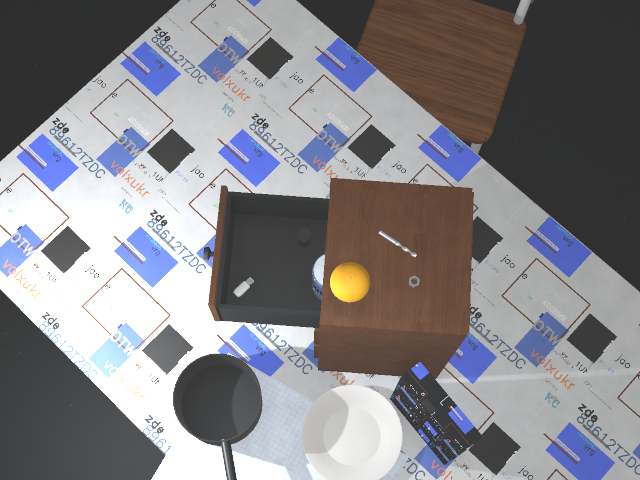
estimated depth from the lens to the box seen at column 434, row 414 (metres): 2.09
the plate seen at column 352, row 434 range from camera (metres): 2.38
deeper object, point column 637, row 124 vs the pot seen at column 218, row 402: point column 637, row 124
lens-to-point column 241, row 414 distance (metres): 2.39
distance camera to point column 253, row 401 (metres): 2.40
